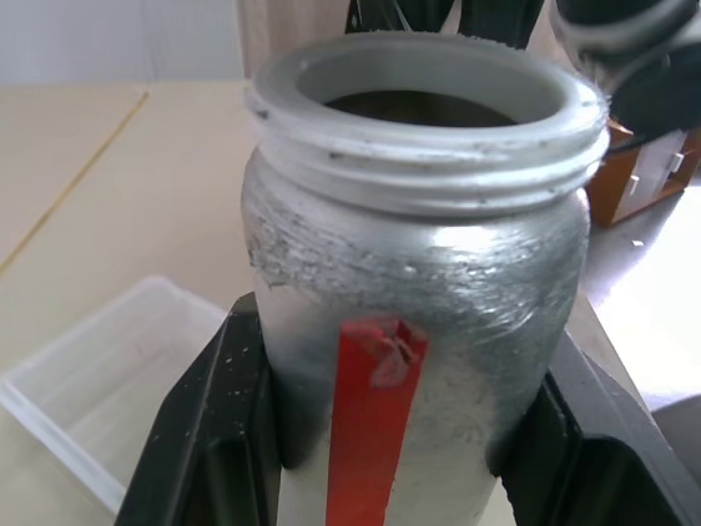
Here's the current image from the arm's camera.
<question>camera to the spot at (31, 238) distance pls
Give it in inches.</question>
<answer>14.1</answer>
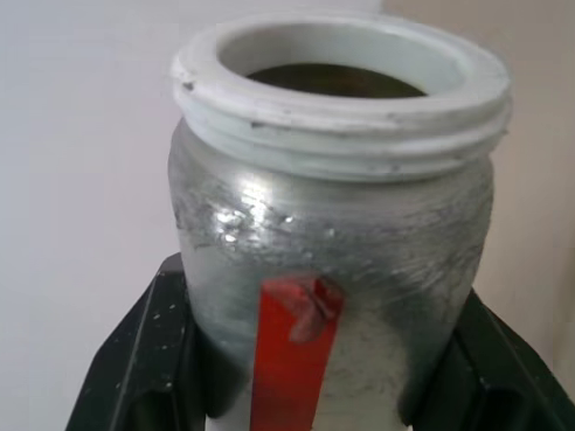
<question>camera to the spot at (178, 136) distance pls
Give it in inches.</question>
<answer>2.4</answer>
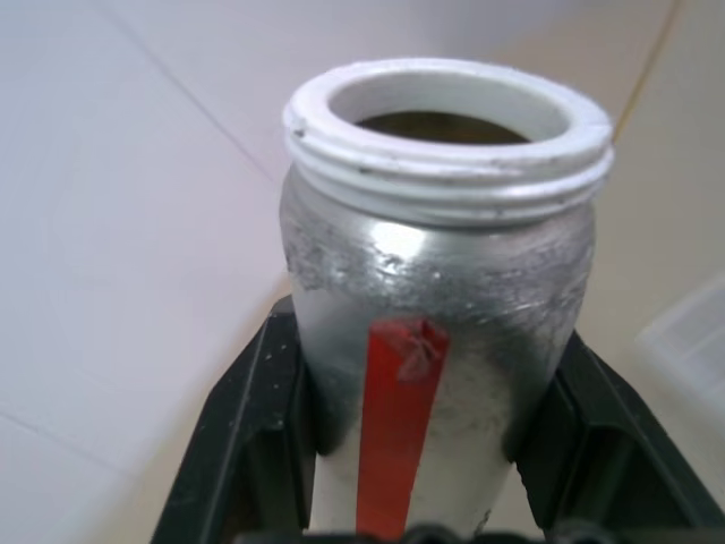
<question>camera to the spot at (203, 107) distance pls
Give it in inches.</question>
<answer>20.9</answer>
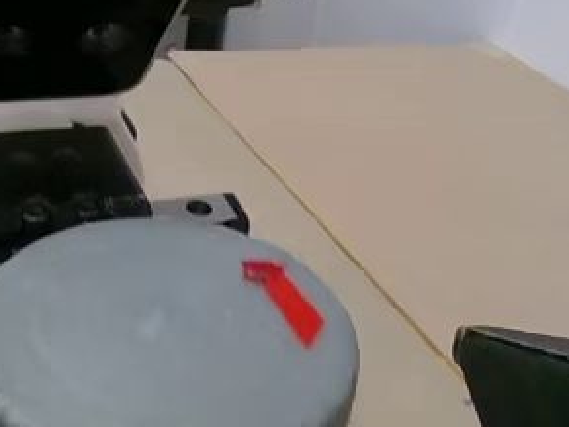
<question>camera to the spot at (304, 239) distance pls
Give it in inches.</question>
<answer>19.4</answer>
